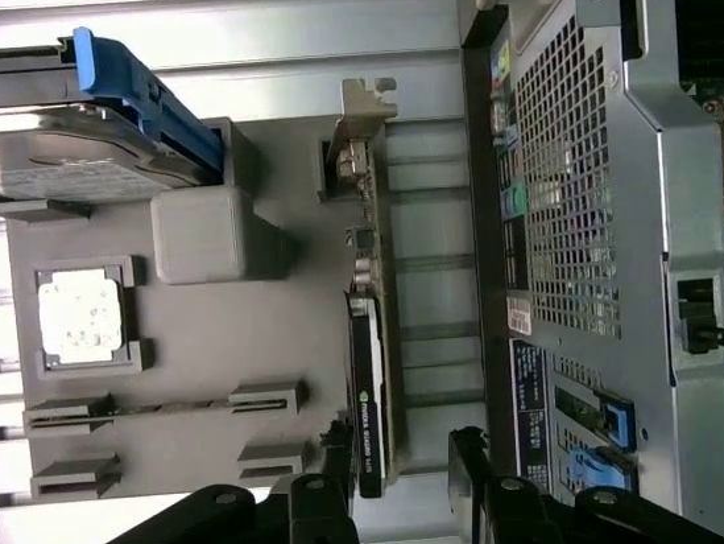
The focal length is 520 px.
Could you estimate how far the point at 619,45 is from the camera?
150mm

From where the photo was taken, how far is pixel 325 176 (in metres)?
0.27

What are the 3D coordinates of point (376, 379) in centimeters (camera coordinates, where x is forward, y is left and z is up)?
(22.3, -0.6, -4.7)

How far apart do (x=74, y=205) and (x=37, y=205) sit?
0.94 inches

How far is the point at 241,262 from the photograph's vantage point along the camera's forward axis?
16.1cm

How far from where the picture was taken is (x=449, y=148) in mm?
305

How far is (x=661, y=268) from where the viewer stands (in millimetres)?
136

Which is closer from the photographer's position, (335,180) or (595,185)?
(595,185)

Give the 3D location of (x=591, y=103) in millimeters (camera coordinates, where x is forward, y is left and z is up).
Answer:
(172, -76, 56)

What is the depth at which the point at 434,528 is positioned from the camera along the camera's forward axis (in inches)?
12.09

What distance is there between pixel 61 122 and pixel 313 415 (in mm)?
203

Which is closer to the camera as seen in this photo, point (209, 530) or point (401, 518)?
point (209, 530)

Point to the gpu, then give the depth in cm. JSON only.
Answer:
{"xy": [371, 361], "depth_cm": 22.3}

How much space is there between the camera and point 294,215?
0.30 meters

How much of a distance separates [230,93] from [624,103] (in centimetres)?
22.6

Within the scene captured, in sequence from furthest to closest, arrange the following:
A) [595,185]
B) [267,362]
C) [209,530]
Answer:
[267,362]
[595,185]
[209,530]

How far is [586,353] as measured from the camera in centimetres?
18.9
